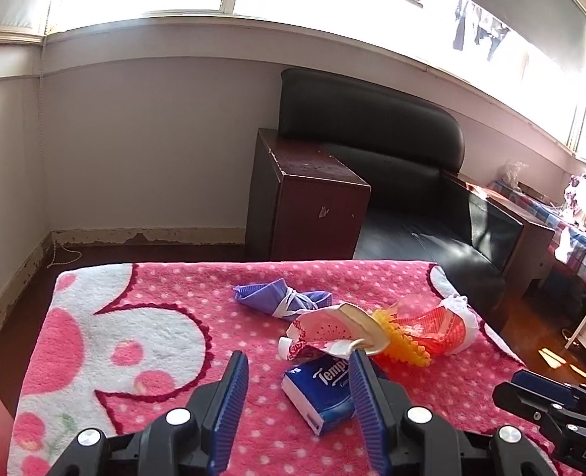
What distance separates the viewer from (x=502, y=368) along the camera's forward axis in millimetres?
272

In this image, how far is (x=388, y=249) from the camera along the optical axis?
0.783 meters

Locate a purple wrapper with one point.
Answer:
(278, 293)

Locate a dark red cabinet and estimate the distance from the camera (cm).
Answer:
(308, 201), 59.9 cm

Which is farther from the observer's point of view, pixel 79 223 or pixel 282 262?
pixel 79 223

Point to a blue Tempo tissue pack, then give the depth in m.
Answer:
(323, 392), 0.207 m

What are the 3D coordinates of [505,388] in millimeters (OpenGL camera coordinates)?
(140, -93, -150)

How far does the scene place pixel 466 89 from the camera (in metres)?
1.230

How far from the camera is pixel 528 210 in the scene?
4.367 feet

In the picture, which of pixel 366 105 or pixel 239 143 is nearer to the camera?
pixel 366 105

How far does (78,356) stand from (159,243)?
3.953ft

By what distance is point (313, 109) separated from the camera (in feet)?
3.403

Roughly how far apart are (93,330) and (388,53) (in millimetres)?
1327

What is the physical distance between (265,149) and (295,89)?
1.030 feet

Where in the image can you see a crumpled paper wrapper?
(329, 329)

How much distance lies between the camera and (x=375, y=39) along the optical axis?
1.146m

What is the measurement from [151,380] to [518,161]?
2126mm

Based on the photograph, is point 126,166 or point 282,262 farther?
point 126,166

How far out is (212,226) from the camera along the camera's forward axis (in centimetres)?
139.1

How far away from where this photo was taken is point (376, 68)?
1.125 meters

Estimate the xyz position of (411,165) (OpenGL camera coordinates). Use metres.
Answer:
(0.458, 0.294, -1.135)
